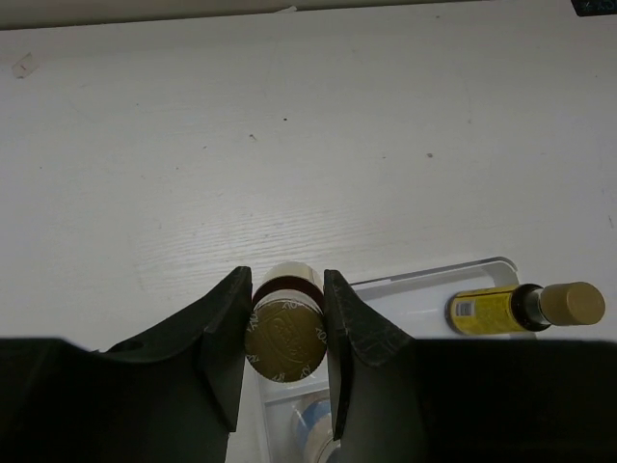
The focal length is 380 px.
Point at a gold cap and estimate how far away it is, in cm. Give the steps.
Pixel: (569, 304)
Endpoints: (571, 283), (573, 324)
Size in the image = √((573 − 571)² + (324 − 283)²) = 41 px
Physical size ≈ 2.7 cm
Depth = focal length × physical size / size in the image = 380 × 2.7 / 41 = 25.0 cm
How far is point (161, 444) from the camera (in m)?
0.062
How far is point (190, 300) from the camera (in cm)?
37.2
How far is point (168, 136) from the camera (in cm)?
41.4
